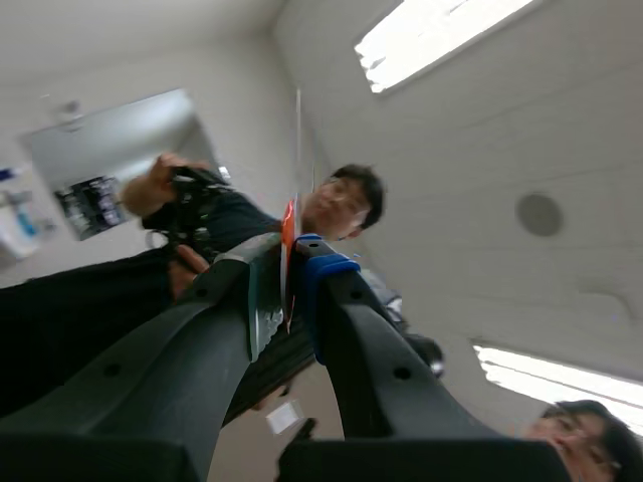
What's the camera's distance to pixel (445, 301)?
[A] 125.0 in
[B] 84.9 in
[B]
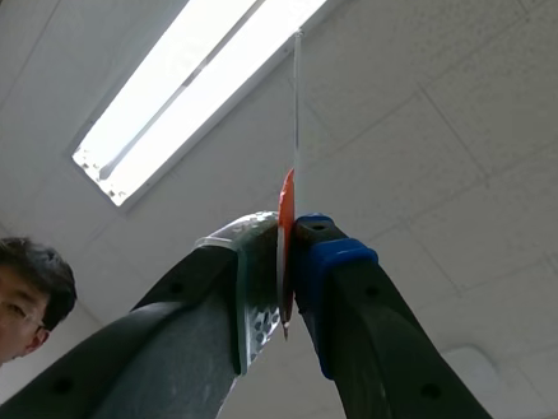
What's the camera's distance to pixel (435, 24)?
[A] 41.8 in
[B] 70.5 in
[A]
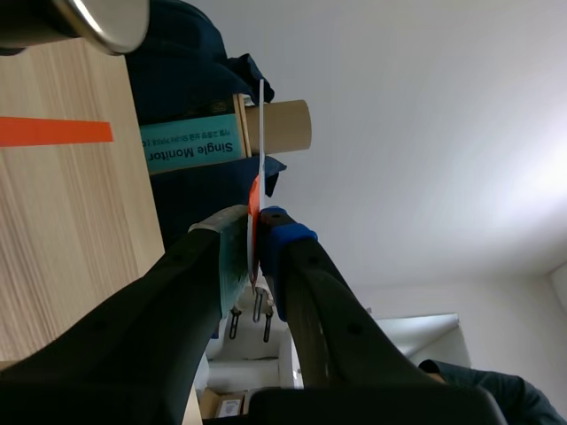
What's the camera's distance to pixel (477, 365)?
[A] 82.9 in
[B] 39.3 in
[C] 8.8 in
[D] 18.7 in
[A]
